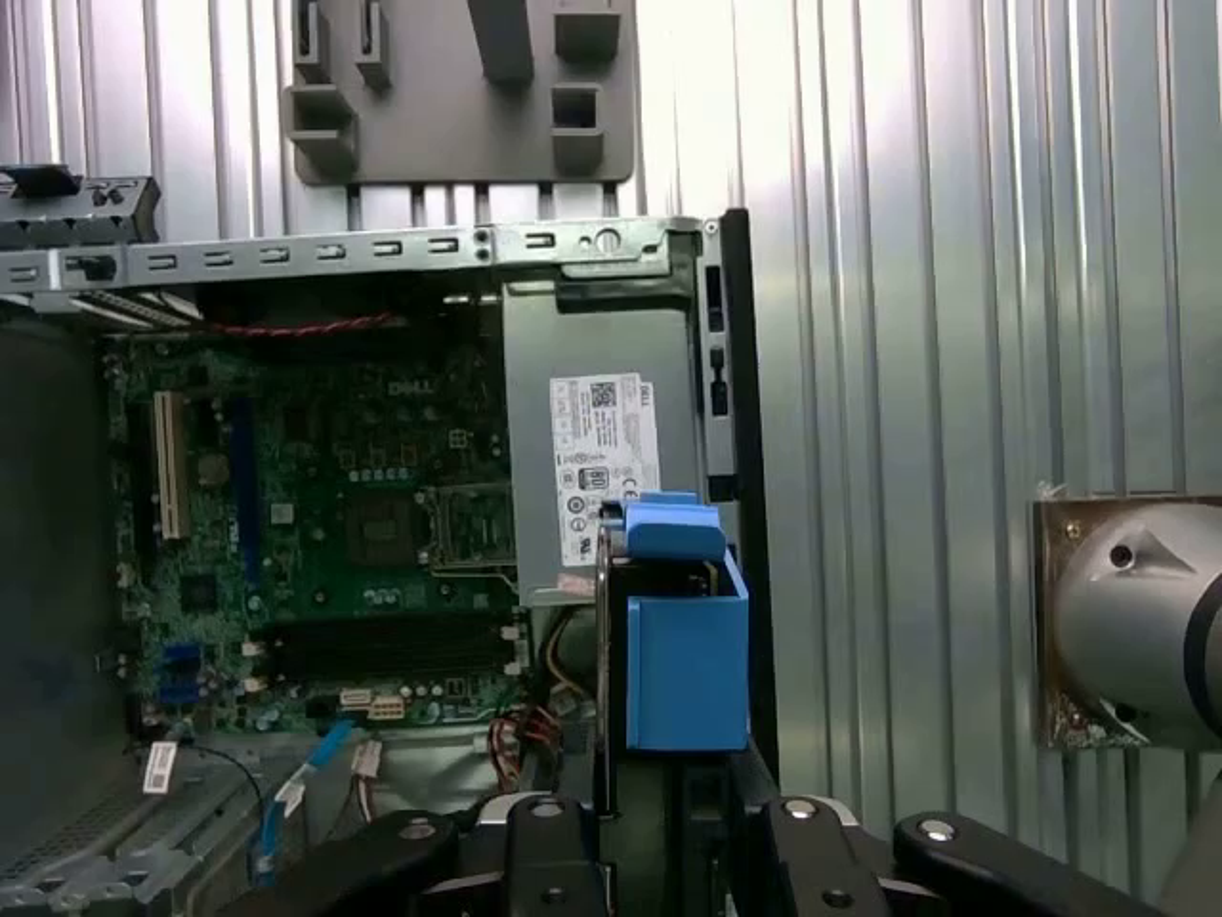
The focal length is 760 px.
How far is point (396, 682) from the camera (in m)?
0.444
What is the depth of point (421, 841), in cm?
10.1
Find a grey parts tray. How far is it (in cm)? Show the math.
Position in the image: (413, 90)
Edge pixels: (285, 92), (634, 92)
Size in pixels = 634 − 285 = 349 px
Physical size ≈ 20.3 cm
Depth = focal length × physical size ÷ size in pixels = 760 × 20.3 ÷ 349 = 44.2 cm
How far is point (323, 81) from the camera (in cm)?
44.8
